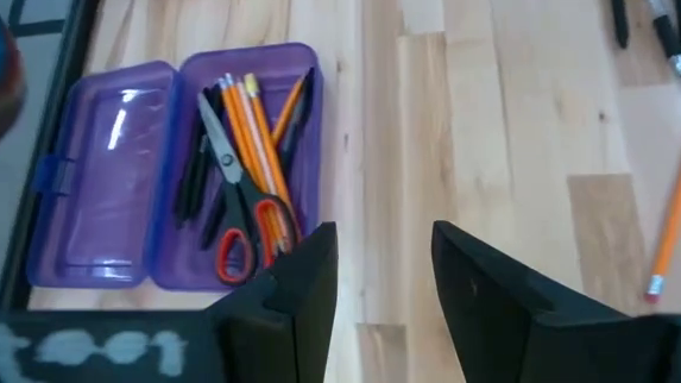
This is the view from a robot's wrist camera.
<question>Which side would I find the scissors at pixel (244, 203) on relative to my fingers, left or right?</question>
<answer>left</answer>
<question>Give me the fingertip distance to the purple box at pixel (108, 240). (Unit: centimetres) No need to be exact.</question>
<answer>35cm</answer>
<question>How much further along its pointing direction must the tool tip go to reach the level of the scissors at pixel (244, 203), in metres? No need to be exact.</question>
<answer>0.20m</answer>
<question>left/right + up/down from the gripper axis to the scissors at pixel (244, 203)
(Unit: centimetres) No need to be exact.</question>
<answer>left by 10cm, down by 8cm</answer>
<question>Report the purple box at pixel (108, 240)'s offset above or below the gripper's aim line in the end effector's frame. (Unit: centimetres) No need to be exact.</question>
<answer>down by 13cm</answer>
